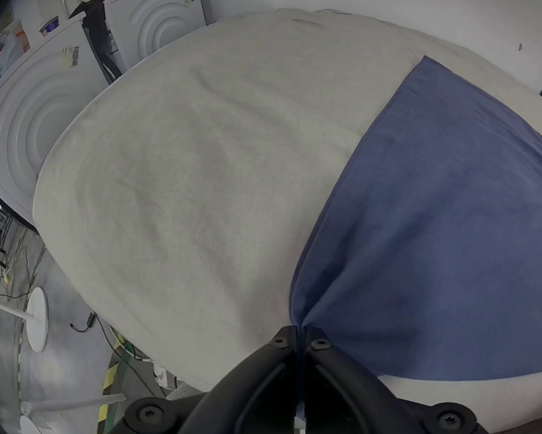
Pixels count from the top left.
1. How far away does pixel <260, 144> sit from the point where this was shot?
Close to 17.5 centimetres.
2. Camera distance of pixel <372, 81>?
It's about 22.0 centimetres away.
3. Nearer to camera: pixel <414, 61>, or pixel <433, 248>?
It looks like pixel <433, 248> is nearer.
